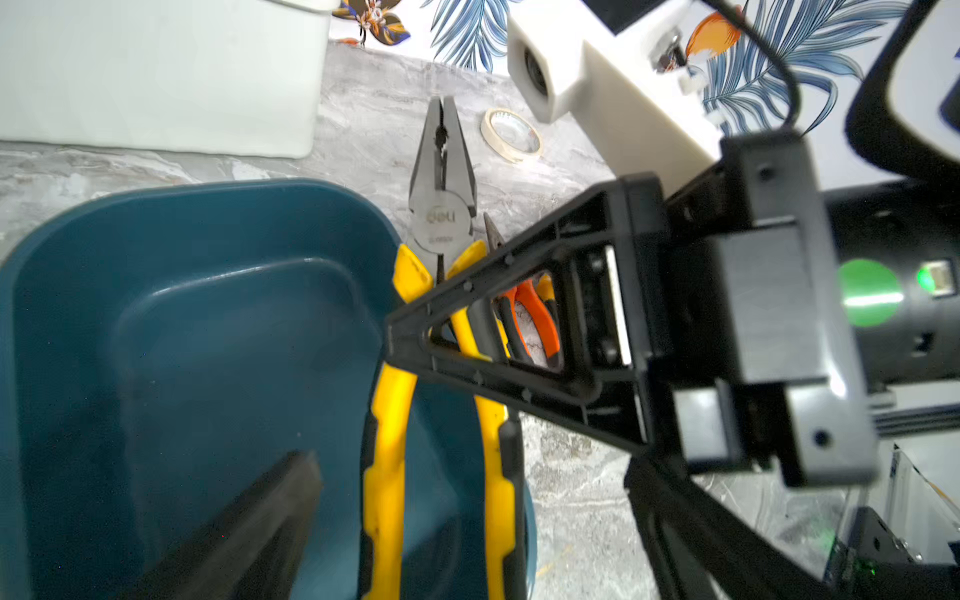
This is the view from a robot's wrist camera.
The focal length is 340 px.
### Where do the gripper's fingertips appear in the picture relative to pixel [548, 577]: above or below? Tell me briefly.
In the picture, the gripper's fingertips are above pixel [548, 577].

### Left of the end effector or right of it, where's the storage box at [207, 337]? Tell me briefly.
Left, that's it.

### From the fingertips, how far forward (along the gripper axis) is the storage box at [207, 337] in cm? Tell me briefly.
The storage box at [207, 337]: 9.8 cm.

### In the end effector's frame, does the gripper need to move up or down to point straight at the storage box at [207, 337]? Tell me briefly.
The gripper should go down.

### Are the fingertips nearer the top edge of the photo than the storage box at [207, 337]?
No.

